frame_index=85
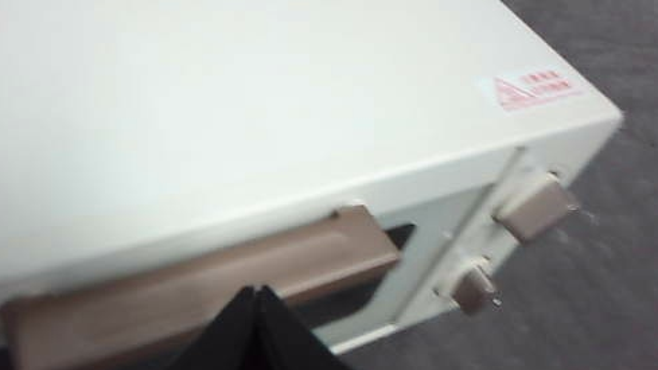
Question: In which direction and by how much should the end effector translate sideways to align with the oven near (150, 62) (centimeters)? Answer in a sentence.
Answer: Centering the tool tip on the oven near (150, 62) calls for a sideways translation of 4.3 cm to the left.

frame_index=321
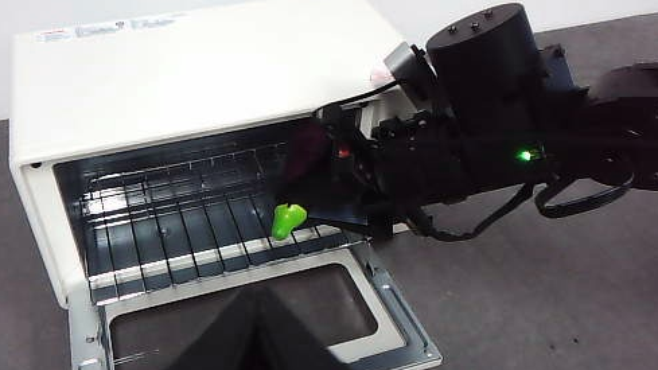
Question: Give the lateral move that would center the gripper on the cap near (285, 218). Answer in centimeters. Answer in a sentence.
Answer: To line the gripper up with the cap near (285, 218), it needs to move 2.5 cm to the right.

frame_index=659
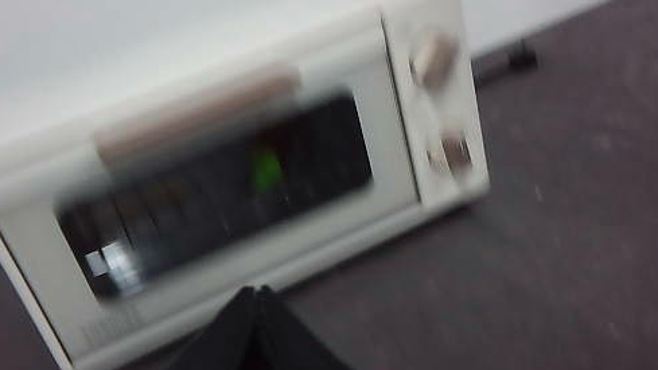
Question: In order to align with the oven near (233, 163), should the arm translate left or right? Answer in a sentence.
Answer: Horizontally, the oven near (233, 163) is offset from the gripper to the left.

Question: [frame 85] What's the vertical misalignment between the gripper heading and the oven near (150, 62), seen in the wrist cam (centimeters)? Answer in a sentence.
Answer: The up/down move of the end effector in its own frame that lines it up with the oven near (150, 62) is 3.1 cm up.

